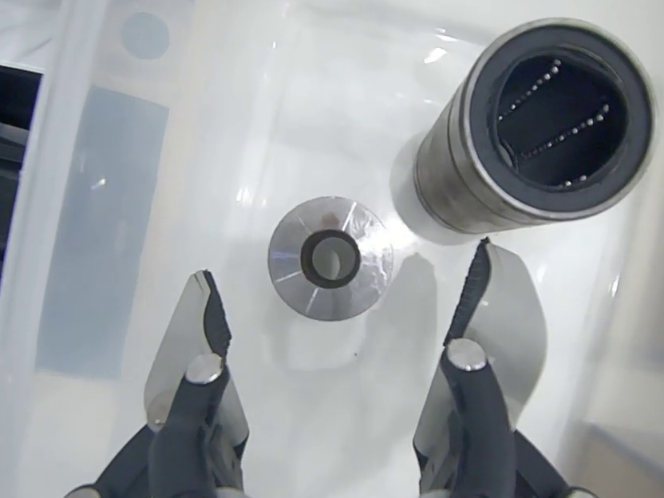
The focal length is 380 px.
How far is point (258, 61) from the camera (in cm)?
16.0
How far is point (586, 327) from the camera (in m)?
0.17
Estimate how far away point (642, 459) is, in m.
0.13
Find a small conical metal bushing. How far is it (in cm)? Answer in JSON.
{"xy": [330, 256], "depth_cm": 11.5}
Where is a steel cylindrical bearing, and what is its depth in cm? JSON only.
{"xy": [535, 137], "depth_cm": 12.2}
